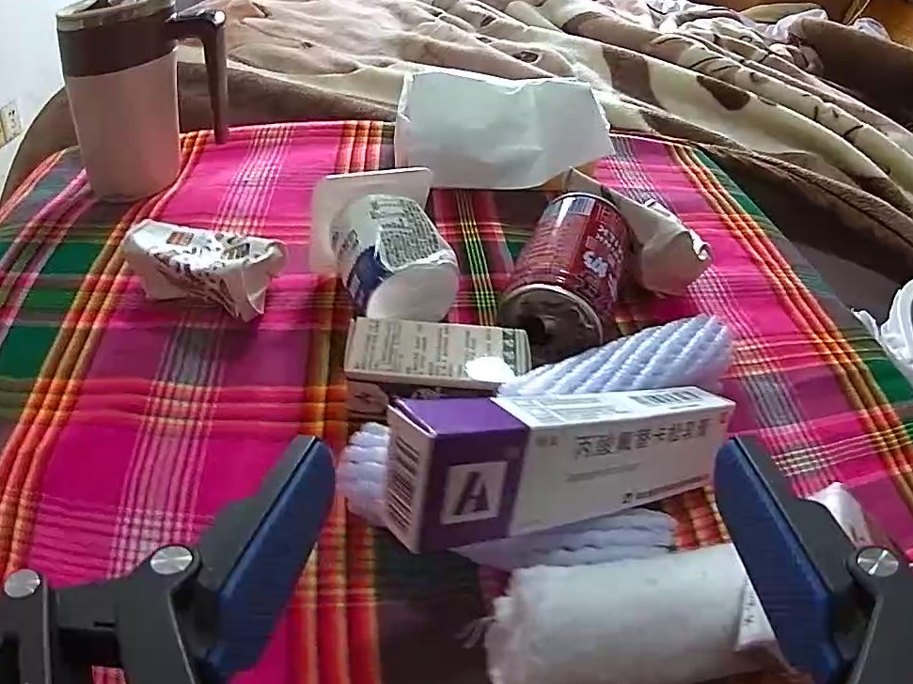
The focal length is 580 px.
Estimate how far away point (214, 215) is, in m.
0.32
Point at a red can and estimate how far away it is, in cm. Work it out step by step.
Location: (569, 270)
Edges: (518, 260), (616, 298)
Size in pixels = √((616 - 518)² + (298 - 260)²) = 105 px
Real size ≈ 4.7 cm
Depth = focal length × real size / size in pixels = 580 × 4.7 / 105 = 26.0 cm
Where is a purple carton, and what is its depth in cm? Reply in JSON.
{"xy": [475, 469], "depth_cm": 14.4}
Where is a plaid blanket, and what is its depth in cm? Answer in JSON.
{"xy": [68, 422], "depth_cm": 19.1}
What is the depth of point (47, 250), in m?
0.27
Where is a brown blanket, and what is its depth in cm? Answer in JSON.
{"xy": [867, 147], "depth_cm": 74.4}
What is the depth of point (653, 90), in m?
0.79
